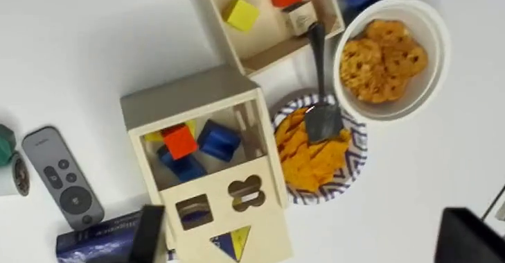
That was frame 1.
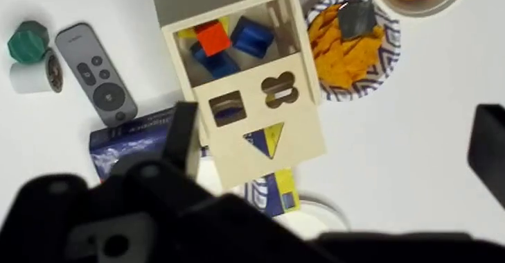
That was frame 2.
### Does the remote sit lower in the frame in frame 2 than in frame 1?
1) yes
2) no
2

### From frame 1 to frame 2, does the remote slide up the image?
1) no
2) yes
2

